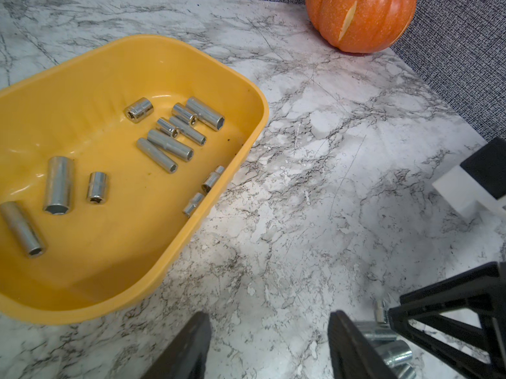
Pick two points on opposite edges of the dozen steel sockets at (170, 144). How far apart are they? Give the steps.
True span: about 4.9 cm
Edges: (148, 132), (192, 156)
Apparent span = sqrt((192 - 148)^2 + (156 - 132)^2) = 50 px
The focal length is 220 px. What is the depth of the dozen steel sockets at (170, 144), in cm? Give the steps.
Depth = focal length * true span / apparent span = 220 * 4.9 / 50 = 21.6 cm
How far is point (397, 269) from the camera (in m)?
0.244
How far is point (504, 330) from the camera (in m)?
0.117
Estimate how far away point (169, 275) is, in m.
0.179
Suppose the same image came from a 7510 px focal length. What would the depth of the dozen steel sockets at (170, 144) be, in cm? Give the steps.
Depth = focal length * true span / apparent span = 7510 * 4.9 / 50 = 736.0 cm
